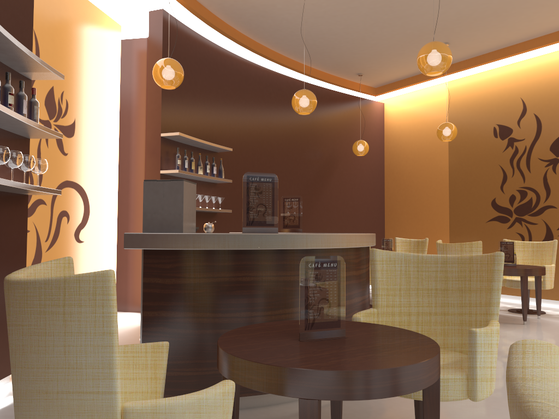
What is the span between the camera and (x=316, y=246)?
10.5ft

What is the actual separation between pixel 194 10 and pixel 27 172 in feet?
11.1

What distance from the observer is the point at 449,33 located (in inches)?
276

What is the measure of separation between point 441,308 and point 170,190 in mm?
1778

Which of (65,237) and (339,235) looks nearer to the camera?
(339,235)

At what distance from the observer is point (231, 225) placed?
718cm

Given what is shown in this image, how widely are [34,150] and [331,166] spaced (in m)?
5.50

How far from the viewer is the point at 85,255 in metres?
5.59

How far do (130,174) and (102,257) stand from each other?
1.33 meters

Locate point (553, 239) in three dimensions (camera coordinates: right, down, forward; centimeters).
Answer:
(414, 45, 731)

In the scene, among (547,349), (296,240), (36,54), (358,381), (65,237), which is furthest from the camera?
(65,237)

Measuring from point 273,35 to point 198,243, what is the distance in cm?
504

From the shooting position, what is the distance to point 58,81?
5134mm

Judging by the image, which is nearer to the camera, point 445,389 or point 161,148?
point 445,389

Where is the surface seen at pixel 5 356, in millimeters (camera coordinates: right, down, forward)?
(-1882, 1011, 3328)

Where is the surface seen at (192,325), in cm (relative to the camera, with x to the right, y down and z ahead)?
(-53, 71, 296)

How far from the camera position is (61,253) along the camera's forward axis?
5171mm

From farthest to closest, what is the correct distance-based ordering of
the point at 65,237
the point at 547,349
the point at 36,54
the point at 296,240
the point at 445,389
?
the point at 65,237
the point at 36,54
the point at 296,240
the point at 445,389
the point at 547,349

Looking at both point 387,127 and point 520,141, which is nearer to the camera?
point 520,141

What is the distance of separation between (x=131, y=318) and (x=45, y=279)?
5.21 m

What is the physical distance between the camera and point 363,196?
963 cm

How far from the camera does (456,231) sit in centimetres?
864

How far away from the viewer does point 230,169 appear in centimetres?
719
